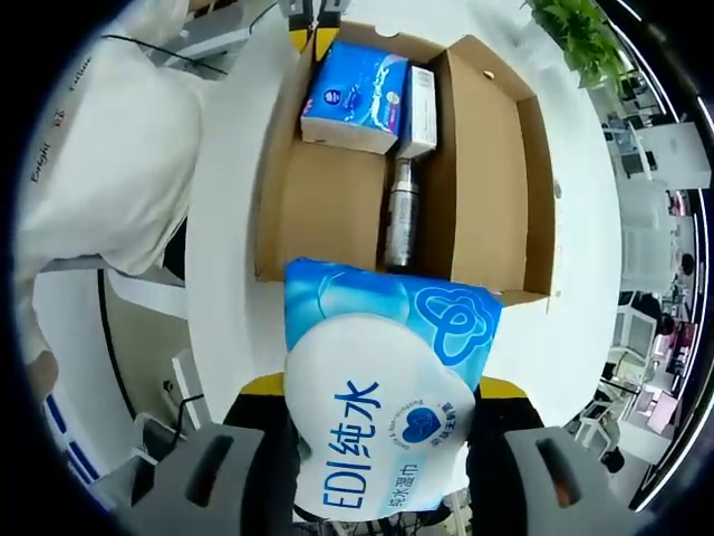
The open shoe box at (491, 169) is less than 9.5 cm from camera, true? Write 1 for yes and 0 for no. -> 0
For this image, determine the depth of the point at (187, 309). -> 20.9 cm
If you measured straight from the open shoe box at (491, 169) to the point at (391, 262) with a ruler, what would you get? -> 15.0 cm
